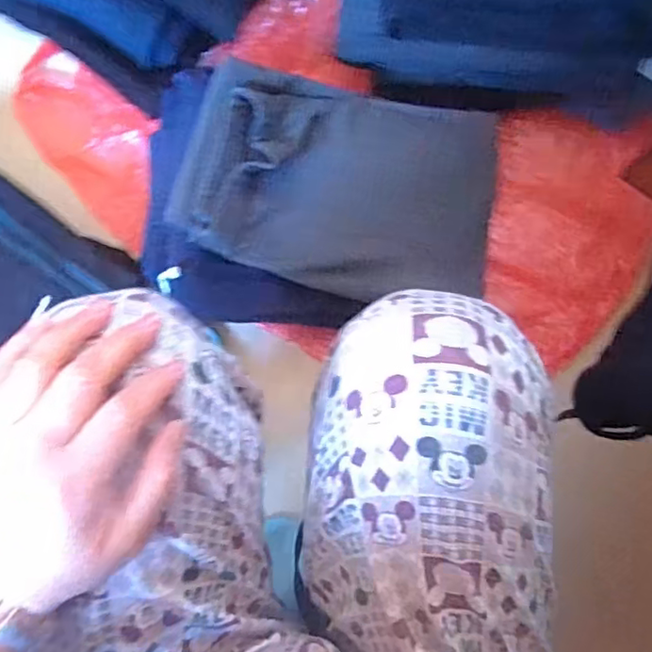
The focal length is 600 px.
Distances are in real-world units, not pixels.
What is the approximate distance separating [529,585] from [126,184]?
63.8 cm

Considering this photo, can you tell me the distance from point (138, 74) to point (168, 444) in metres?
0.561

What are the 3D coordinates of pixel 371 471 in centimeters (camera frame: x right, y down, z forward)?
(2.5, 8.1, 33.5)

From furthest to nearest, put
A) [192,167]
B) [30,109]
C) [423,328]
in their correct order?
[30,109], [192,167], [423,328]

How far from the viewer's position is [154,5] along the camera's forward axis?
27.11 inches

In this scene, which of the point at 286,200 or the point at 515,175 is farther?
the point at 515,175

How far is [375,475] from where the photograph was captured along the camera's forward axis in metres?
0.333

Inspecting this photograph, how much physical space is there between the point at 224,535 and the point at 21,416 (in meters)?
0.148

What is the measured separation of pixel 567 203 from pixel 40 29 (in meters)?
0.681

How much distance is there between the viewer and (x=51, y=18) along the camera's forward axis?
0.715 metres

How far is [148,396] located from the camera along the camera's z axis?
27.9 centimetres

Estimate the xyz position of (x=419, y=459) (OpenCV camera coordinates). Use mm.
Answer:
(50, 71, 320)

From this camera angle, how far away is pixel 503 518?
33.0 centimetres

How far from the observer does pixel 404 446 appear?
0.321 m

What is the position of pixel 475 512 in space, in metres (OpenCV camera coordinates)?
(0.081, 0.101, 0.325)

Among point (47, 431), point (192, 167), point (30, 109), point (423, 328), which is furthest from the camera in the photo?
point (30, 109)

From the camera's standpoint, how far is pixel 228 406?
1.150ft

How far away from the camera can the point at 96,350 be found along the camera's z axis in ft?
0.933

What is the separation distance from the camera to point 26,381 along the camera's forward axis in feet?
0.890

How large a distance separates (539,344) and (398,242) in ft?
0.810

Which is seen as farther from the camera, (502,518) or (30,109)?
(30,109)

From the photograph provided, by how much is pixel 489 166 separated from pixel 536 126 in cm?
13.9

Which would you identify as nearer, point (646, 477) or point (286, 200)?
point (286, 200)
